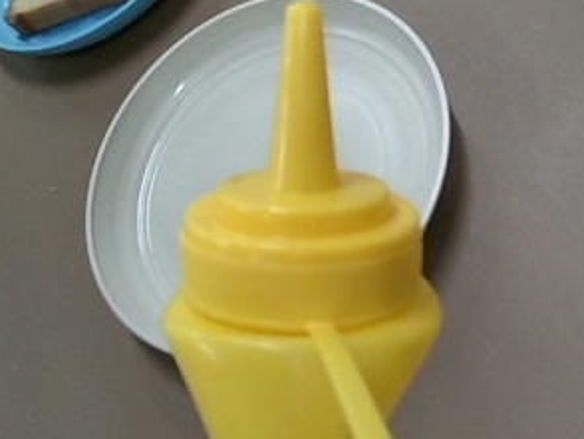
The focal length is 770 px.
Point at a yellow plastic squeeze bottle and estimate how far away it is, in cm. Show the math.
Location: (300, 241)
Edge pixels: (182, 374), (436, 299)
Apparent size = √((436 − 182)² + (374 − 299)²) = 265 px
True size ≈ 4.0 cm
Depth = focal length × true size / apparent size = 770 × 4.0 / 265 = 11.6 cm
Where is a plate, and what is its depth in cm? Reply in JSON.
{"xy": [189, 130], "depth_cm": 42.1}
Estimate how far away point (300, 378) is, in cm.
10.8
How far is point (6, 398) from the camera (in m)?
0.41
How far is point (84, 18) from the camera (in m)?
0.50
